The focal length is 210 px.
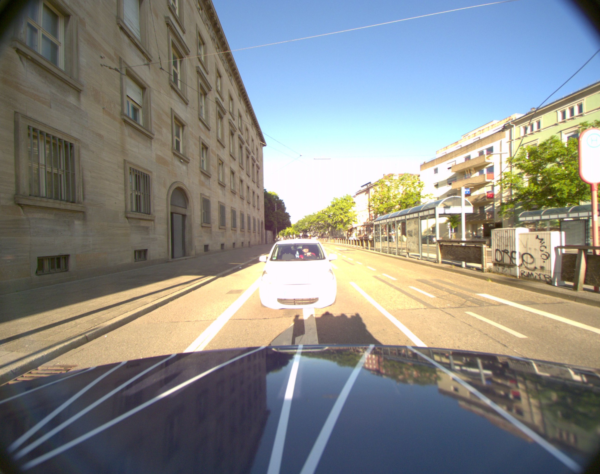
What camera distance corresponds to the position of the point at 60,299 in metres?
5.43

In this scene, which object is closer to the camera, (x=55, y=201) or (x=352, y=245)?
(x=55, y=201)

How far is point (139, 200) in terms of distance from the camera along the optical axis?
1015cm

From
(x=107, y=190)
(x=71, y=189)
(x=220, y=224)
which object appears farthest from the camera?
(x=220, y=224)

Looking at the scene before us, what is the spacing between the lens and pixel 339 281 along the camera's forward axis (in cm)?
750

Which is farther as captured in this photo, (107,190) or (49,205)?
(107,190)

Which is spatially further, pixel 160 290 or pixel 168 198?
pixel 168 198

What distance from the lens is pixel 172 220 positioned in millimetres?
12484

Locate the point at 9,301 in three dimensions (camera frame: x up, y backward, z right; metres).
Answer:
(-1.53, -5.18, -7.18)

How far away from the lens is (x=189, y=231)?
14106mm

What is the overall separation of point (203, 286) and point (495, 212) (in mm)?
38903

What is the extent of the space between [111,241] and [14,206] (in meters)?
2.98

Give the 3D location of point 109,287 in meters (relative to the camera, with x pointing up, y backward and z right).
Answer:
(-1.53, -6.72, -6.13)

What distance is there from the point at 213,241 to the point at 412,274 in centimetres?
1495

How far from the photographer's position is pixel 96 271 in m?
7.59

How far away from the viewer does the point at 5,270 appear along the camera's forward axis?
5285 millimetres

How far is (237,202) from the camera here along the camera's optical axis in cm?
2413

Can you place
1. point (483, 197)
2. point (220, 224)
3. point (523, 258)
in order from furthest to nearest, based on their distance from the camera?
point (483, 197)
point (220, 224)
point (523, 258)

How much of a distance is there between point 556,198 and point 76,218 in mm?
35029

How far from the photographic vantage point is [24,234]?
5653 mm

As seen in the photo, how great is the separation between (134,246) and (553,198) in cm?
3406

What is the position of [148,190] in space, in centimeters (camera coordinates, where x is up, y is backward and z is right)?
(238, -1020, -737)

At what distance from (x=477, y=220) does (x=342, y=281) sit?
34.2 m
